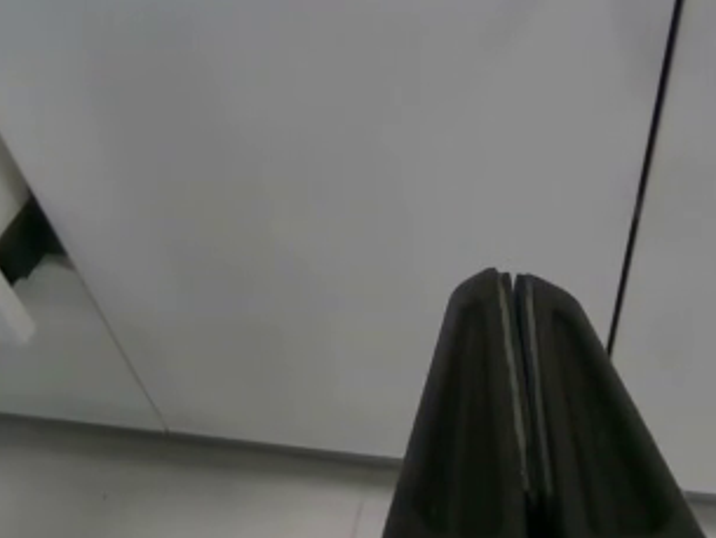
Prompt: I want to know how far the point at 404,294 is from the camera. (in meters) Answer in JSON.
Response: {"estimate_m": 0.526}

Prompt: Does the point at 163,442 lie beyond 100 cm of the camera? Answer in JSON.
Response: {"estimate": false}

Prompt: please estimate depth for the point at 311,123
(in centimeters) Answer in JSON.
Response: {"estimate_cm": 43.4}

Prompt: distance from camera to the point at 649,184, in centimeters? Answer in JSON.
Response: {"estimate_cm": 41.3}

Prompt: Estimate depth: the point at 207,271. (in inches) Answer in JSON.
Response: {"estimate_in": 21.7}

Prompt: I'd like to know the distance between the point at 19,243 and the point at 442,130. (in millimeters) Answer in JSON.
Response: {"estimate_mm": 309}

